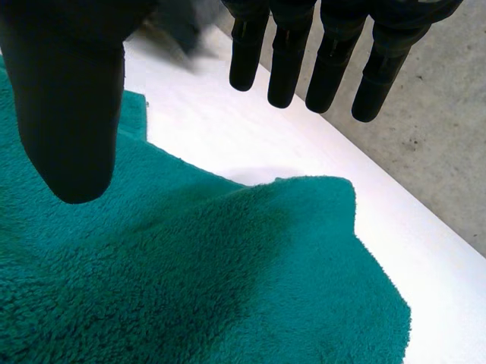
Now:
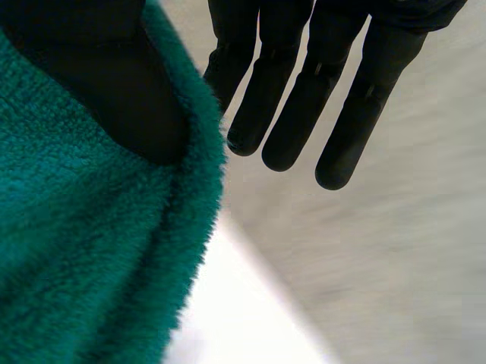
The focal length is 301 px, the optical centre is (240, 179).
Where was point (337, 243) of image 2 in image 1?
[432, 94]
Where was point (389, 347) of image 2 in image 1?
[483, 170]
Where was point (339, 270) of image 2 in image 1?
[435, 117]
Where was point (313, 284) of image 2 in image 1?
[409, 134]
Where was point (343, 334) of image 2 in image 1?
[439, 168]
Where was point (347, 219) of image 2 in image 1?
[441, 70]
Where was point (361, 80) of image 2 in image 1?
on the gripper
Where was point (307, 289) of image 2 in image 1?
[404, 139]
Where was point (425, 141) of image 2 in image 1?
out of view
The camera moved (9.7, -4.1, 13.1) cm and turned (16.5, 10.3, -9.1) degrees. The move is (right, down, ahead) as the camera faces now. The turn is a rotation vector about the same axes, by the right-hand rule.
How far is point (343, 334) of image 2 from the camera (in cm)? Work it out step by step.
Match in image 1: (439, 168)
Lens distortion: small
With the camera's turn undone = (439, 168) rotated by (-16.5, -10.3, 9.1) degrees = (368, 279)
Shift in y = 279 − 334 = -55 px
Pixels from centre = 279 − 179 = 100 px
Depth = (focal length × move down − pixels from centre × move ahead) / shift = (301 × (-4.1) − 100 × 13.1) / (-55) = (-1234.1 − 1310) / (-55) = -2544.1 / (-55) = 46.3 cm
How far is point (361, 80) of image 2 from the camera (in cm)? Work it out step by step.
Match in image 1: it moves with the camera, so can't triangulate
Depth ≈ 11.3 cm
